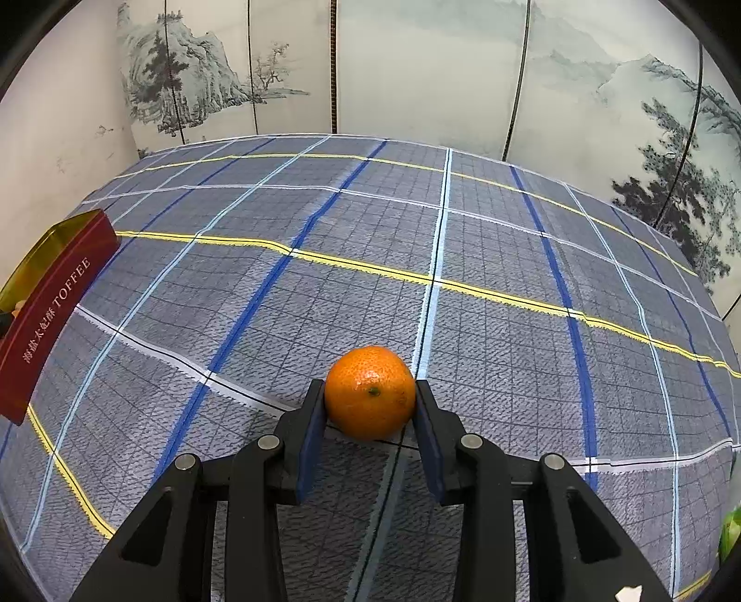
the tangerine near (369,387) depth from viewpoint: 0.101 m.
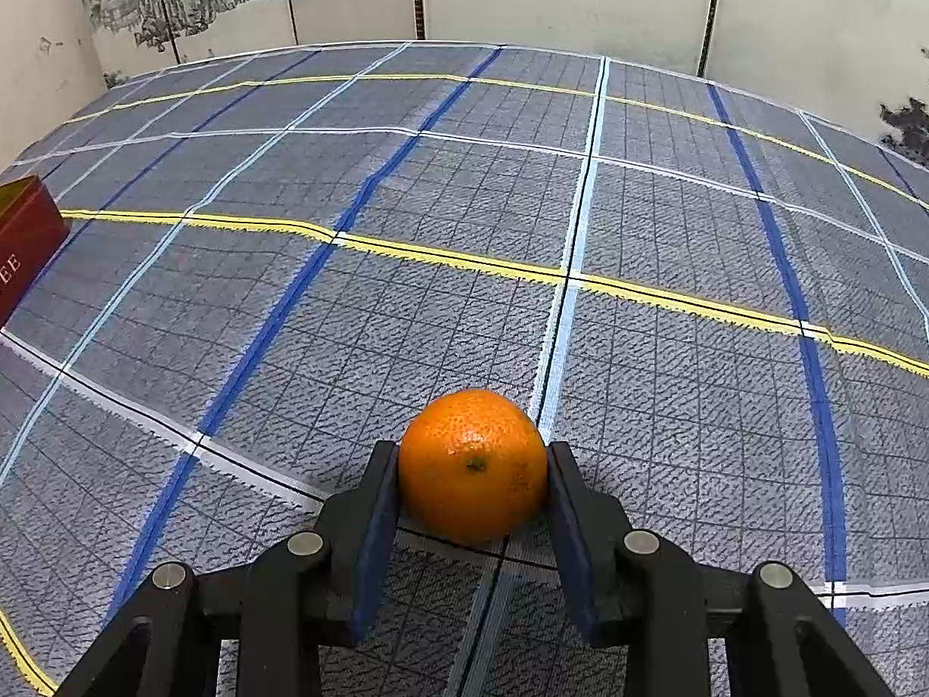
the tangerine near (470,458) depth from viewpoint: 0.101 m.
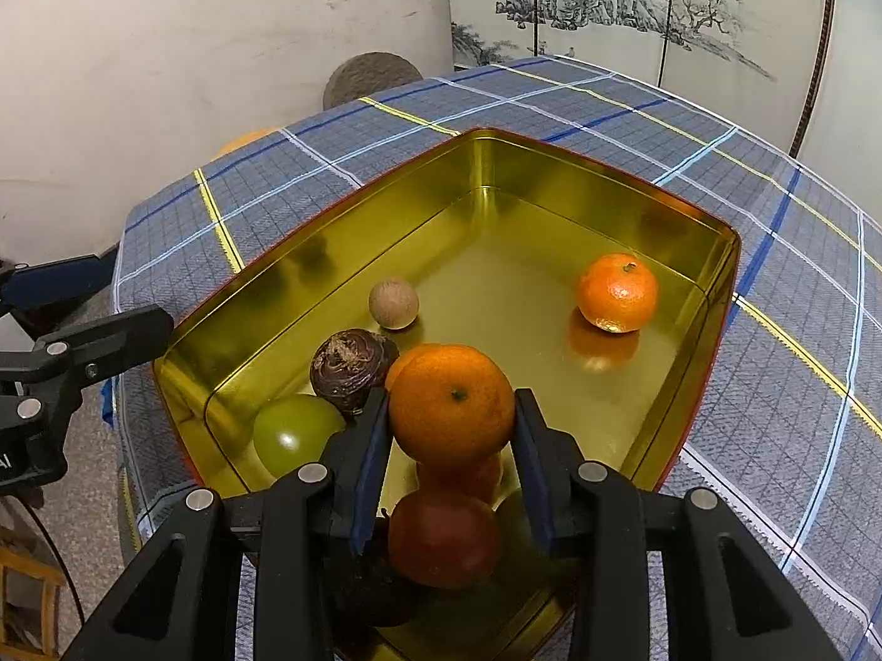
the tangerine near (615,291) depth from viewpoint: 0.162 m.
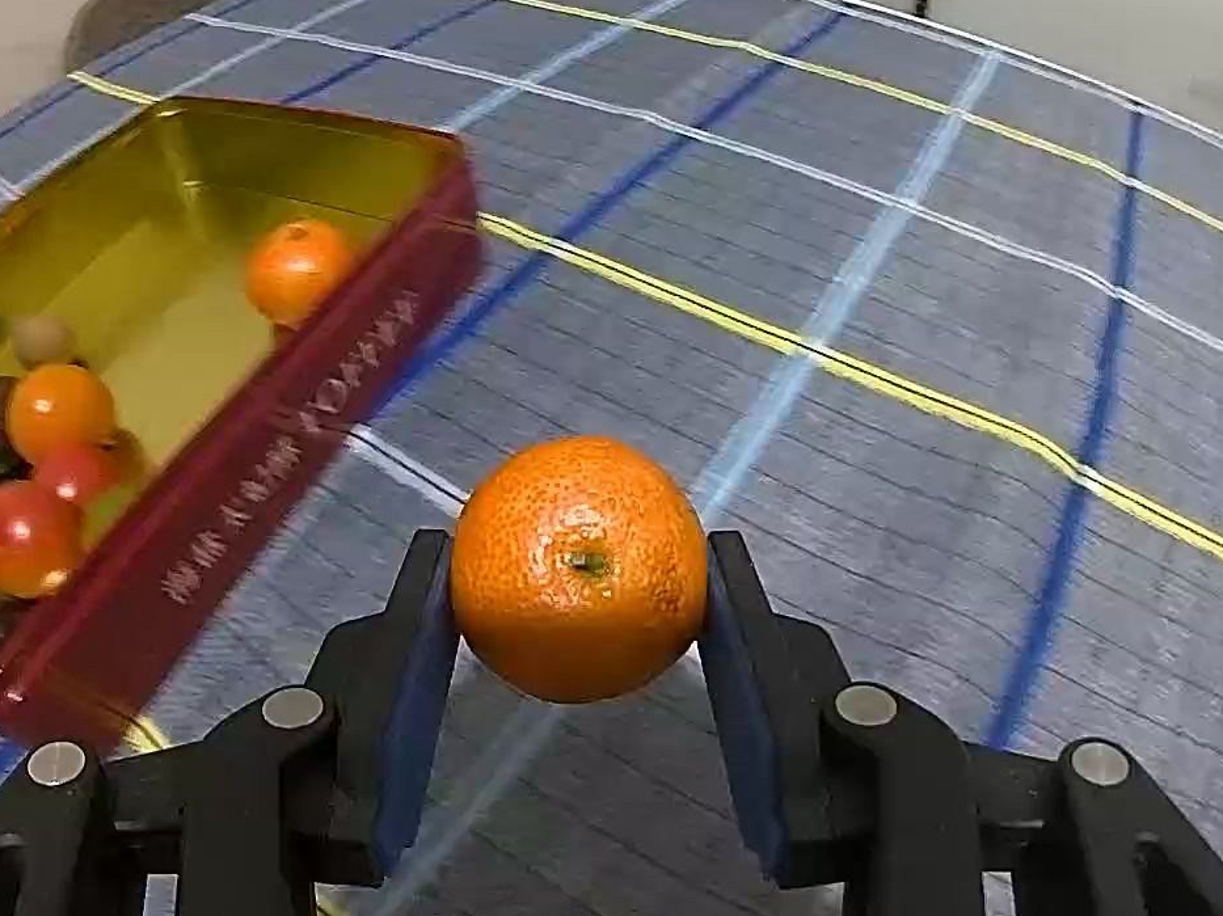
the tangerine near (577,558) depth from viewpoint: 0.101 m.
